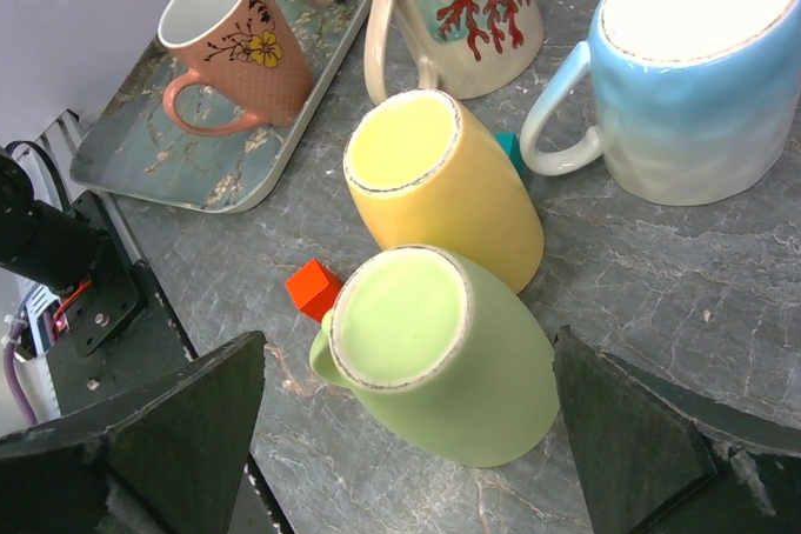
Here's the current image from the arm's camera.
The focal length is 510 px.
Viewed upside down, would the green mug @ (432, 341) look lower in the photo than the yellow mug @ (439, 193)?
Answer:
no
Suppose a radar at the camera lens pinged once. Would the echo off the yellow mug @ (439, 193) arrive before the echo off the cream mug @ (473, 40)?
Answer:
yes
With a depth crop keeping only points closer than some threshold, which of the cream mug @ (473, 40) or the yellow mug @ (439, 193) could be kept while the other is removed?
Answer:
the yellow mug
